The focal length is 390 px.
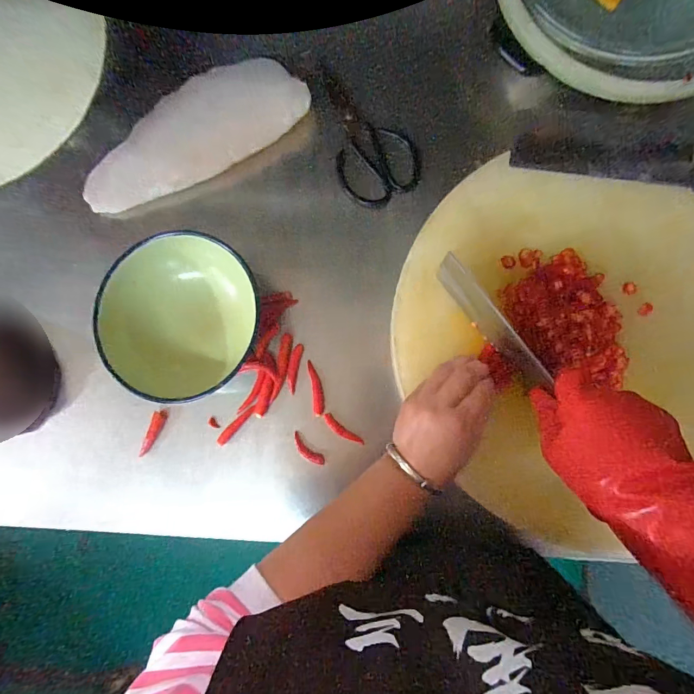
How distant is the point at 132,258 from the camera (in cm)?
40.5

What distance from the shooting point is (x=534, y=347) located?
0.371m

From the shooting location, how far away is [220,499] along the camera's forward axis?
1.548 feet

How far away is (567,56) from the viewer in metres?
0.412

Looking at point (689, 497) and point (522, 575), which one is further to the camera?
point (522, 575)

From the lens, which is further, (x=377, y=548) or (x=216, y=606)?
(x=377, y=548)

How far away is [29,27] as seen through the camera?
1.461 ft

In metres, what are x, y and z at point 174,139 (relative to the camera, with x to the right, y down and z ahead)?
(-0.214, -0.257, 0.481)

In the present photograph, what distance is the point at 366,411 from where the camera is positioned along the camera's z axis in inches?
18.30

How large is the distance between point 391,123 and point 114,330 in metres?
0.406

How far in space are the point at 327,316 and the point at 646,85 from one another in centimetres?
41.8

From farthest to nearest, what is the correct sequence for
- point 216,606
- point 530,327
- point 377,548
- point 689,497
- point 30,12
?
point 30,12 → point 530,327 → point 377,548 → point 216,606 → point 689,497

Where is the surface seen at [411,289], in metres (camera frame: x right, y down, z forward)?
(0.065, -0.058, 0.396)

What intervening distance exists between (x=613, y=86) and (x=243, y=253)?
448mm

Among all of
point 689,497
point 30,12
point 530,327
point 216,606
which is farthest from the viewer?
point 30,12

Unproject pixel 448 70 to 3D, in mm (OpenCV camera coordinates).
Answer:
(121, -329, 464)

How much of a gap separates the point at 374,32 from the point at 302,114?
0.129 m

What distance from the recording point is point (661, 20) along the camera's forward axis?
1.384 ft

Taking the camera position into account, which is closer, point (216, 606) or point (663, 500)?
point (663, 500)

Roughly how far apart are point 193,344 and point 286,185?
0.228 m

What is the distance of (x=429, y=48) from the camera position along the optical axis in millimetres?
464

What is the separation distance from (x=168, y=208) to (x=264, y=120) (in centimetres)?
16.4

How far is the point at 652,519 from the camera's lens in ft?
0.797
